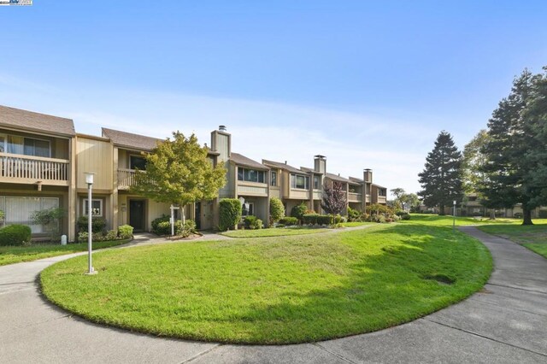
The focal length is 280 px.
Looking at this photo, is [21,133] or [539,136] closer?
[21,133]

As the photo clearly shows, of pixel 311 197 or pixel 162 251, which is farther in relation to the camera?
pixel 311 197

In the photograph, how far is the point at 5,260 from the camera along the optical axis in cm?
985

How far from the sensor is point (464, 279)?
26.2 ft

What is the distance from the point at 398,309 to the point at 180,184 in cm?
1369

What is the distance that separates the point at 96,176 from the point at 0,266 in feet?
26.2

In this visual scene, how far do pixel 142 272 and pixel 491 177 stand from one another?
1427 inches

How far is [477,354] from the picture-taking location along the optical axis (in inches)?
153

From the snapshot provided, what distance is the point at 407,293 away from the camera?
6.40 m

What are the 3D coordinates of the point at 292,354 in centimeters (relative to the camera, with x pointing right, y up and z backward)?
(27, -239, -383)

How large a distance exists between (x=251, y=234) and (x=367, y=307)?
13.3 m

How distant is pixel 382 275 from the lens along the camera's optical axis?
7680mm

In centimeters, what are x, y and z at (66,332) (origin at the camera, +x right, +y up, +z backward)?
(-335, -244, -446)

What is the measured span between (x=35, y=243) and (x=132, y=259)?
947 centimetres

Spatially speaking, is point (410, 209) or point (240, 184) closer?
point (240, 184)

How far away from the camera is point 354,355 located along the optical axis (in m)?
3.81

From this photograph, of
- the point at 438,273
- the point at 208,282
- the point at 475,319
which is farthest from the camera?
the point at 438,273

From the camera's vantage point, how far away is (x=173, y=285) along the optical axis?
6.47 metres

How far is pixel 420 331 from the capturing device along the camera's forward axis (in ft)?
15.2

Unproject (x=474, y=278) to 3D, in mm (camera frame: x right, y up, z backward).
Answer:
(6025, -2878, -8250)

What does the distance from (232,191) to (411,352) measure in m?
20.2

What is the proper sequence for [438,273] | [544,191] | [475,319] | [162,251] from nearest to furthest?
[475,319] < [438,273] < [162,251] < [544,191]

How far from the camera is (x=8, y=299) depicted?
19.9 feet
